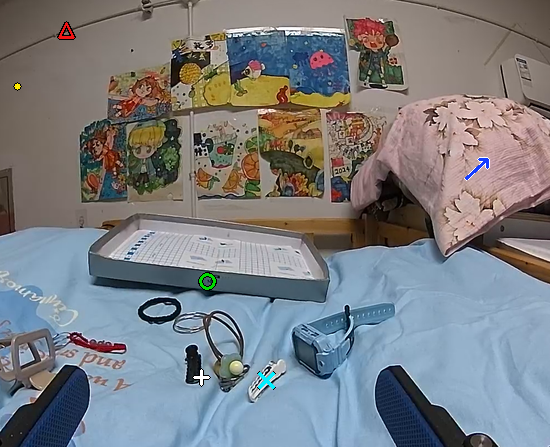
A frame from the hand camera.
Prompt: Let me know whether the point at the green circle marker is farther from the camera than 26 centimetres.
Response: Yes.

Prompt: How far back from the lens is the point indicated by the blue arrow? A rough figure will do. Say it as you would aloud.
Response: Fifty-five centimetres.

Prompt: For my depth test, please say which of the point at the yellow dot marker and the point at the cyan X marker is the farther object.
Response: The point at the yellow dot marker.

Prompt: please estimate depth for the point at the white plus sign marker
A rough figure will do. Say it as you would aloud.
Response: Twenty-five centimetres.

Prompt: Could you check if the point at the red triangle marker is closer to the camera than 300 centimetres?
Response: Yes.

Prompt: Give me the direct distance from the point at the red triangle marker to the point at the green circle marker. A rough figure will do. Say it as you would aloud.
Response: One hundred seventy-four centimetres.

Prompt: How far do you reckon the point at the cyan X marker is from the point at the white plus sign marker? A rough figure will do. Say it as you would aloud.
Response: Five centimetres.

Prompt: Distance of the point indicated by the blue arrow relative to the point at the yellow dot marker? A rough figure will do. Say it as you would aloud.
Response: Two hundred six centimetres.

